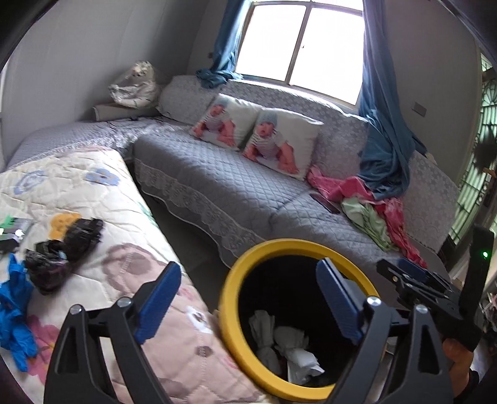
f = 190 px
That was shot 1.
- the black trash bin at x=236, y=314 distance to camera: 20 centimeters.
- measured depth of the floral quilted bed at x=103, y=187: 27 centimeters.
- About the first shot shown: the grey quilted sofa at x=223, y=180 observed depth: 70 centimeters.
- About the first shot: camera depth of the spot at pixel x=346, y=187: 79 centimeters.
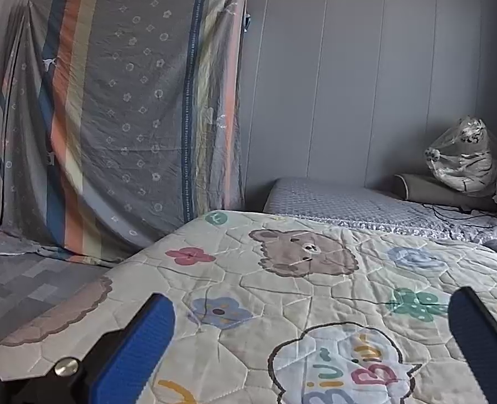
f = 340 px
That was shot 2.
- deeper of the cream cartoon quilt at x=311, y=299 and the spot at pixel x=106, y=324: The cream cartoon quilt at x=311, y=299.
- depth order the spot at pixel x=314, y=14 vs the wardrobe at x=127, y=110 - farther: The spot at pixel x=314, y=14.
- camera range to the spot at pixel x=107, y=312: 38 centimeters.
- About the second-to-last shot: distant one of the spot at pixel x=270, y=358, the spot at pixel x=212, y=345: The spot at pixel x=270, y=358.
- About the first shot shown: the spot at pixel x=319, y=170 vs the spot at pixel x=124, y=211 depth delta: 79 centimeters.
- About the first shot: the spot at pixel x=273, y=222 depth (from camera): 63 centimeters.
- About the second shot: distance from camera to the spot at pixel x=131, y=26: 165 centimeters.
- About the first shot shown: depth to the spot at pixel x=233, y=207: 67 centimeters.
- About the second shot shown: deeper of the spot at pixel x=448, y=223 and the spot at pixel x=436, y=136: The spot at pixel x=436, y=136.
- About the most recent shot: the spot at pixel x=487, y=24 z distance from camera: 185 centimeters.
